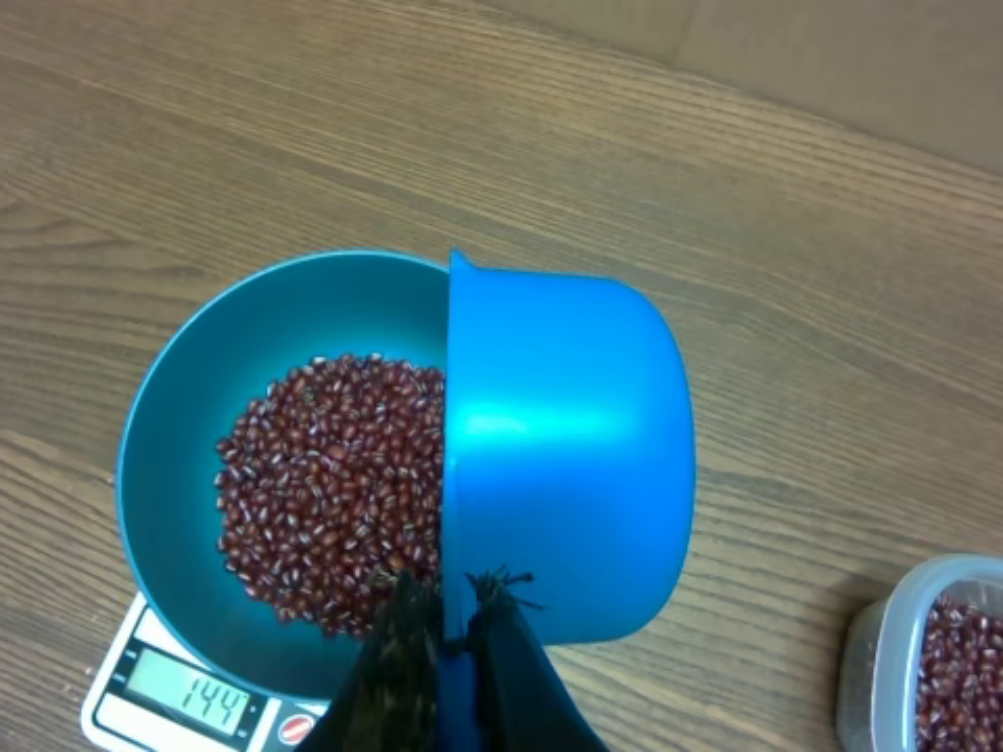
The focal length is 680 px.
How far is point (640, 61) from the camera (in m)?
0.453
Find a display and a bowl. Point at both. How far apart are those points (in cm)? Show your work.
Display: pixel (168, 679), depth ≈ 29.3 cm
Bowl: pixel (347, 301), depth ≈ 29.6 cm
Gap in the image plane ≈ 18.3 cm
Depth gap = 29.6 − 29.3 = 0.3 cm
Straight-line distance = √(gap in the image plane² + depth gap²) = √(18.3² + 0.3²) = 18.3 cm
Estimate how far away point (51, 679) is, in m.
0.305
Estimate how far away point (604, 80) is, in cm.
44.5
